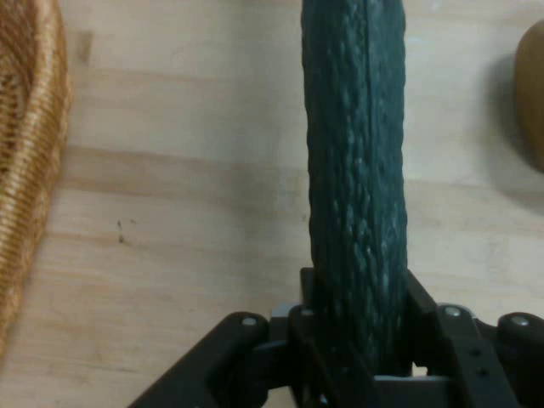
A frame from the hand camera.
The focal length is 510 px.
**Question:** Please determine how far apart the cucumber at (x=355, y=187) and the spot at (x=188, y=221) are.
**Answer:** Looks like 13.4 centimetres.

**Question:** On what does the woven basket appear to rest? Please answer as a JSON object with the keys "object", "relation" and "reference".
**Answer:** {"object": "woven basket", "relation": "on", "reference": "light wooden surface"}

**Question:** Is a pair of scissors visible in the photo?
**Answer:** No, none is visible.

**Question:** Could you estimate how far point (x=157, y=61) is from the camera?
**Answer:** 27.9 centimetres or so.

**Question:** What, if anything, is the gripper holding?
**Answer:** The gripper is holding a long, dark green cucumber.

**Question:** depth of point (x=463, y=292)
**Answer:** I'd say 24.8 centimetres.

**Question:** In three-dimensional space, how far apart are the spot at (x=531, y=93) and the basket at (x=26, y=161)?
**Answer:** 22.4 centimetres

